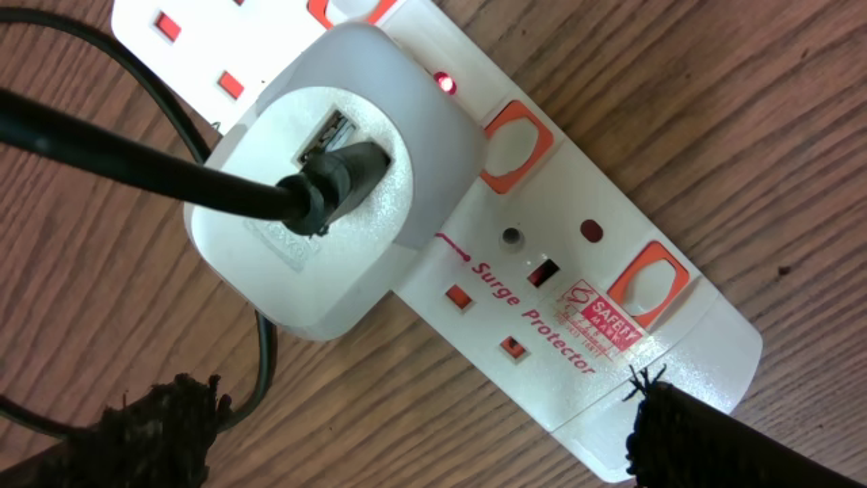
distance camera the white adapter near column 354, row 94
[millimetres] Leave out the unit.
82

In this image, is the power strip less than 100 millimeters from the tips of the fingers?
yep

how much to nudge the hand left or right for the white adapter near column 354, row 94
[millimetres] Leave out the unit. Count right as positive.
-14

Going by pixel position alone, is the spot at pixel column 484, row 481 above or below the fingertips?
below

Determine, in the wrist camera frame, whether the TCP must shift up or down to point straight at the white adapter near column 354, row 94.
up

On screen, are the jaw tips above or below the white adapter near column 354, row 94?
below

